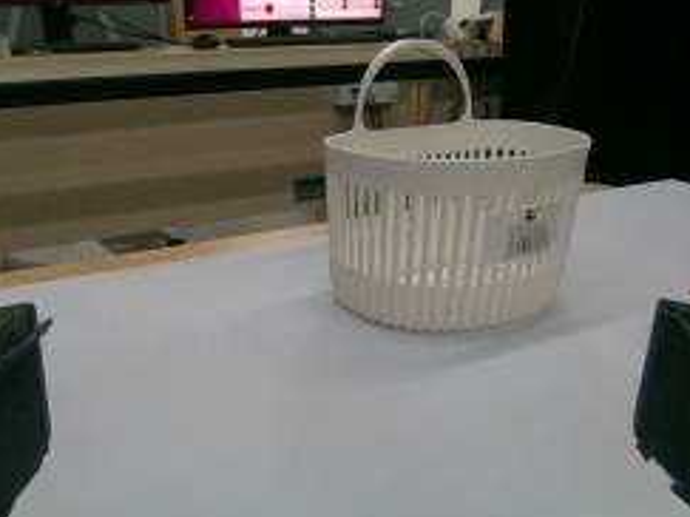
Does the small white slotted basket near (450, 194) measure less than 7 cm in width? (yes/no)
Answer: No
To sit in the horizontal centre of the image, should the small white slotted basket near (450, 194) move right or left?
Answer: Left
